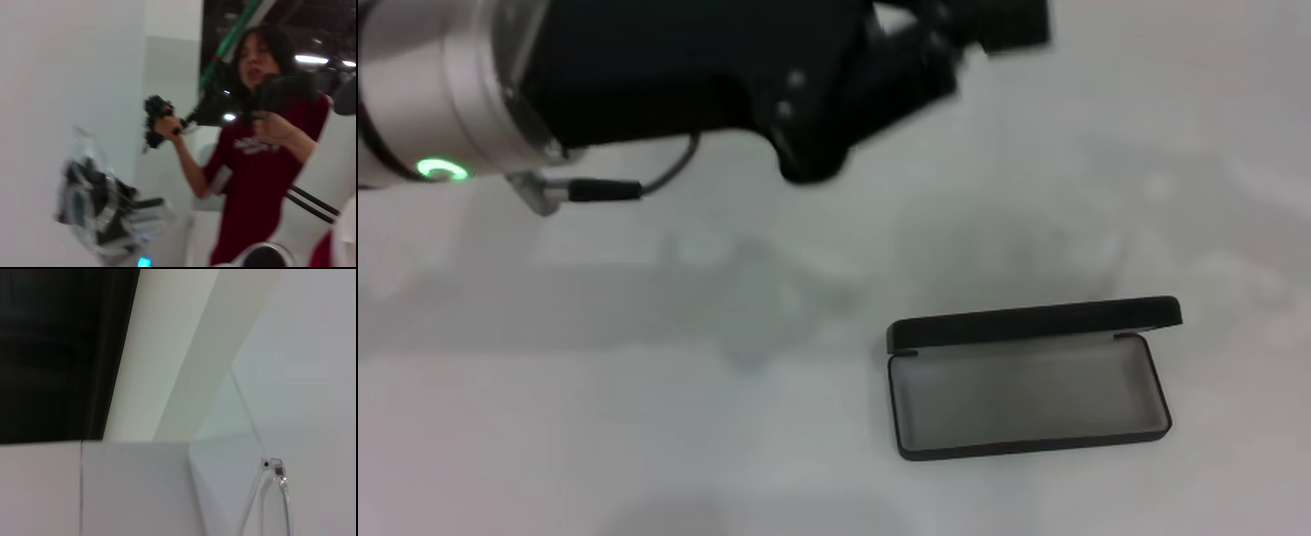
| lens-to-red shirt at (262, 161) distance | 106.8 centimeters |
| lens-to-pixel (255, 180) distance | 107.4 centimeters |
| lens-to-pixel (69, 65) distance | 81.2 centimeters |
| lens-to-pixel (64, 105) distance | 78.8 centimeters |
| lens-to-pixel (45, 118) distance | 76.9 centimeters |
